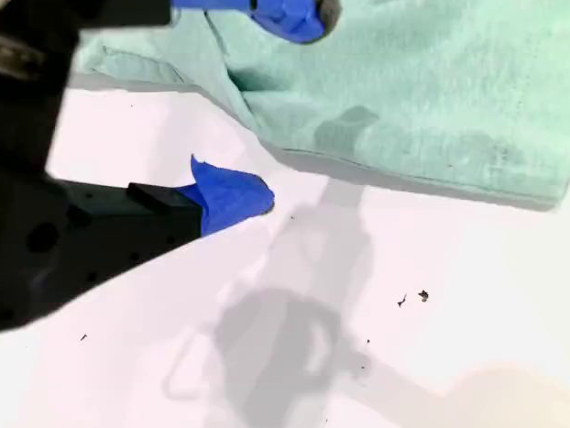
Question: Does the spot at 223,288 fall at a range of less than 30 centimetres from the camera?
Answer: Yes

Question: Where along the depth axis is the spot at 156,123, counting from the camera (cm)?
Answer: Approximately 22.7 centimetres.

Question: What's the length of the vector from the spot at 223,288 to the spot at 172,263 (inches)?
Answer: It's about 1.4 inches.

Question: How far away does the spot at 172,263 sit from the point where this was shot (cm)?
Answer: Around 18.2 centimetres.

